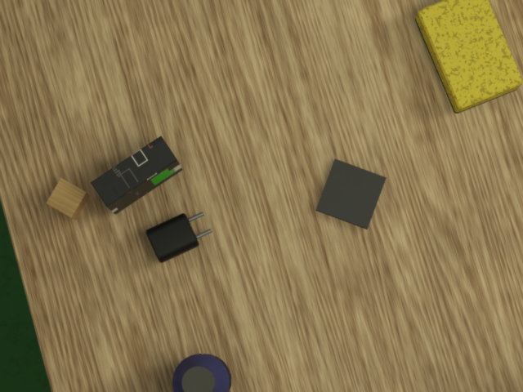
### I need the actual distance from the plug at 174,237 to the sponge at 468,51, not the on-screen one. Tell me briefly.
Roughly 0.35 m.

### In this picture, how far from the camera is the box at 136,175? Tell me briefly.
The depth is 1.36 m.

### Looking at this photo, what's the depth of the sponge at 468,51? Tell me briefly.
I'd say 1.41 m.

